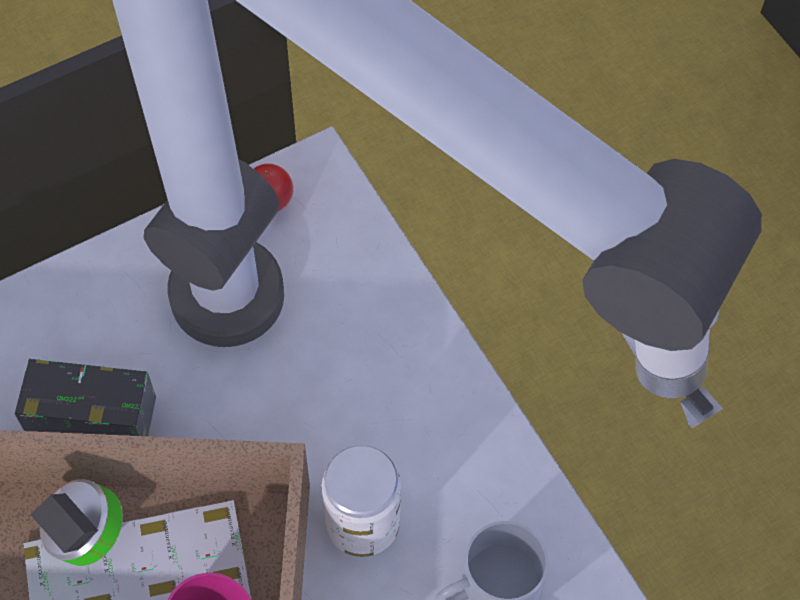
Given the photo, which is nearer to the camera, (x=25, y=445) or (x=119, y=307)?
(x=25, y=445)

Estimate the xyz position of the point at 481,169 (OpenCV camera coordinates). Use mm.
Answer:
(61, -98, 1105)

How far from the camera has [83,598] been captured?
1.52 metres

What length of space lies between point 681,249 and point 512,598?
0.59 metres

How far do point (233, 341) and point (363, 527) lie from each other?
0.993ft

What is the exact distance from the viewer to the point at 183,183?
142.3 centimetres

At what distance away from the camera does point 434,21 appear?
3.596 feet

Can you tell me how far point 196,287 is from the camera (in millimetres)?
1625

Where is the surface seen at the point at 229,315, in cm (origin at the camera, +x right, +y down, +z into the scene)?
(-19.3, 1.8, 165.8)

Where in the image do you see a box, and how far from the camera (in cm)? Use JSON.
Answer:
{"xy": [85, 399], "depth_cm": 157.1}

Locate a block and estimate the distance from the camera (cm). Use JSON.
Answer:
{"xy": [64, 522], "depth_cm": 144.7}

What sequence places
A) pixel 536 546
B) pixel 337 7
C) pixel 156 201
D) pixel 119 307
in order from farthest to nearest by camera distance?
pixel 156 201, pixel 119 307, pixel 536 546, pixel 337 7

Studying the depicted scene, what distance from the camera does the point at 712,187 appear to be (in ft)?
3.62

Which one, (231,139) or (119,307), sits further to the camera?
(119,307)

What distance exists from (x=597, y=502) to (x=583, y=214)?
153.8 cm

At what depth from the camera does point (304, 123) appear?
9.600 ft

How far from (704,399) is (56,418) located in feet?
2.29

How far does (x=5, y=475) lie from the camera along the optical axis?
5.184ft

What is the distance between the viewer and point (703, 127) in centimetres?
293.1
